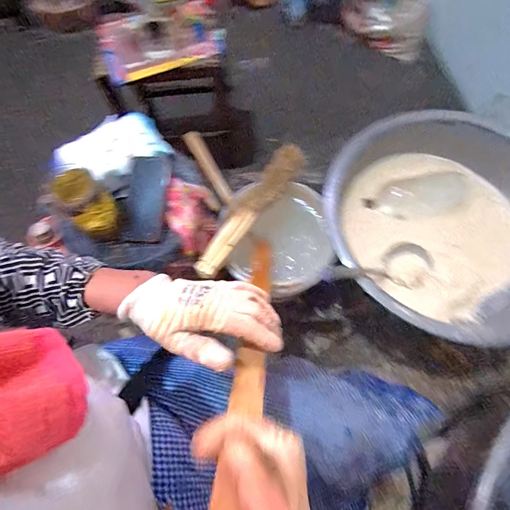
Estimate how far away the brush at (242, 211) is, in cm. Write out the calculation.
Edges: (298, 146), (196, 272)
Physical span across the line of sight ≈ 34.2 cm
Span in the image = √((298 - 196)² + (272 - 146)²) = 162 px
Focal length ≈ 300 px
Distance from the camera = focal length × physical span / span in the image = 300 × 34.2 / 162 = 63.3 cm
